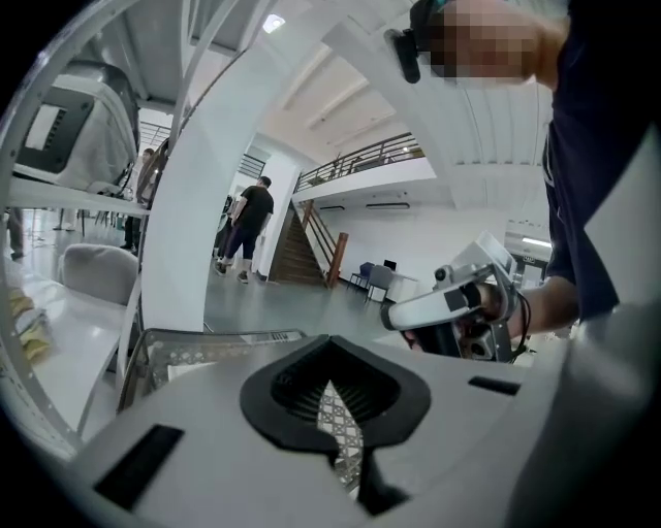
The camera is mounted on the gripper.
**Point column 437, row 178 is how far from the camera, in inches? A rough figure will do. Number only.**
75

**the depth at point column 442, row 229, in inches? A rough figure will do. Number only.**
109

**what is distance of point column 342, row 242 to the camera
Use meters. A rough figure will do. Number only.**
3.22

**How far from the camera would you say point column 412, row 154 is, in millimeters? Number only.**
2510

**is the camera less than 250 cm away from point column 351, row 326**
Yes

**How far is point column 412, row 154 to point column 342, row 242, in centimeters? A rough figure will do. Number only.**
233

